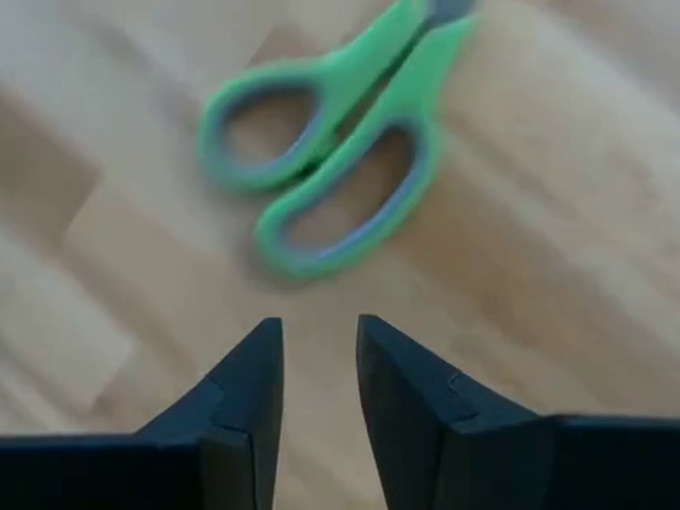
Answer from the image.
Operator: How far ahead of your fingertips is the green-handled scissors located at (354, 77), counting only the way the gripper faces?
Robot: 0.066m more.
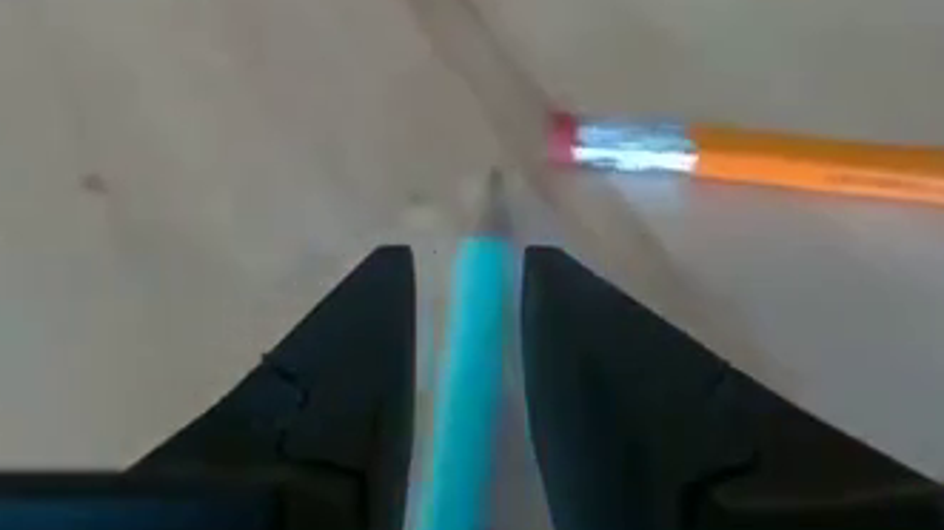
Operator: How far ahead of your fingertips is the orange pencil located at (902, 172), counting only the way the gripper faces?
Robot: 0.022m more.
